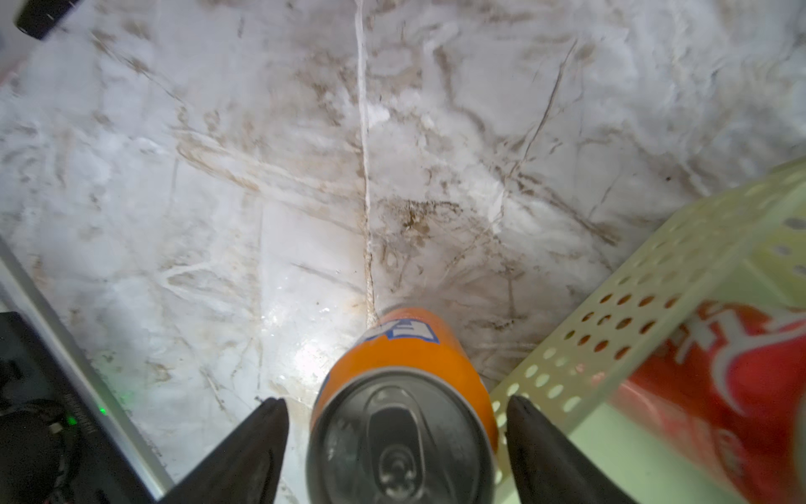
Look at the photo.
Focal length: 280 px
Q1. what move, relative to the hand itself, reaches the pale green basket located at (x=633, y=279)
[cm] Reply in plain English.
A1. Should be 13.0 centimetres right, 0.4 centimetres up and 7.2 centimetres forward.

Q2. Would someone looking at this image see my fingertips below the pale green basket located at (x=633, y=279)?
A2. Yes.

